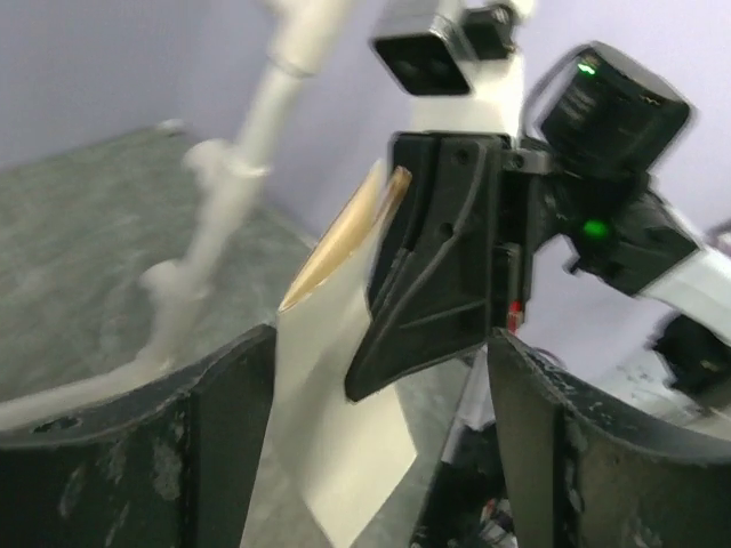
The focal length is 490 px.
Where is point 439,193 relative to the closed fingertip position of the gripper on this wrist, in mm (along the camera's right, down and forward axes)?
(28, -54, 68)

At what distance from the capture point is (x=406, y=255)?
0.220m

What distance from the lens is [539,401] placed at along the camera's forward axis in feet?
0.293

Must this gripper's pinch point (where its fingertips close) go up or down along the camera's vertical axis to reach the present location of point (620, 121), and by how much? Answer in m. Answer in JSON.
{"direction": "up", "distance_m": 0.099}

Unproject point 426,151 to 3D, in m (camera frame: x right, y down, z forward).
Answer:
(0.028, -0.055, 0.222)

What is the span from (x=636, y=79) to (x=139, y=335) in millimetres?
584

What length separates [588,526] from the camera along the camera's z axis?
0.217 feet

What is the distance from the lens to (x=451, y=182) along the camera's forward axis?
214mm

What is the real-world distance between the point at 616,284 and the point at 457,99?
178 mm

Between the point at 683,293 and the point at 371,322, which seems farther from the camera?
the point at 683,293

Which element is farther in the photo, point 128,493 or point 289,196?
point 289,196

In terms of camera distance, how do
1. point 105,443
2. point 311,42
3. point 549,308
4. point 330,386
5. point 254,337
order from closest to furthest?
1. point 105,443
2. point 254,337
3. point 330,386
4. point 311,42
5. point 549,308

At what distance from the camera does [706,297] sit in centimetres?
36.9

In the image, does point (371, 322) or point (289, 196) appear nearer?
point (371, 322)

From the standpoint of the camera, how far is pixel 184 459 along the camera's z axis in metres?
0.088

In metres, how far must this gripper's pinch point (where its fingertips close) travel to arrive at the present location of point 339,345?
0.054

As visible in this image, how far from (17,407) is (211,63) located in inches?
24.06

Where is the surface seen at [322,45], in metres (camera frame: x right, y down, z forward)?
(-0.027, -0.146, 0.316)

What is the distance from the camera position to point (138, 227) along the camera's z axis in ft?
2.387

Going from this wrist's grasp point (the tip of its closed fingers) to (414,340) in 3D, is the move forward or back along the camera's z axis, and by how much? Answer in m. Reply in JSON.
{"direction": "forward", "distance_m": 0.072}

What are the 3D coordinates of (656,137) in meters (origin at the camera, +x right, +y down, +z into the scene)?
(0.156, -0.073, 0.253)

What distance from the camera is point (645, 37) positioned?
61.4cm

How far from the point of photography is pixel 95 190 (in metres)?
0.737

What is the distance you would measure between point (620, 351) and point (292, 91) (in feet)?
2.379

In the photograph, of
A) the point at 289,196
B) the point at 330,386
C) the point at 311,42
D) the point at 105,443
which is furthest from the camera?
the point at 289,196

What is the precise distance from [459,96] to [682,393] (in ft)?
1.405

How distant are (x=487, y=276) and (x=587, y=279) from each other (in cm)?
62.4
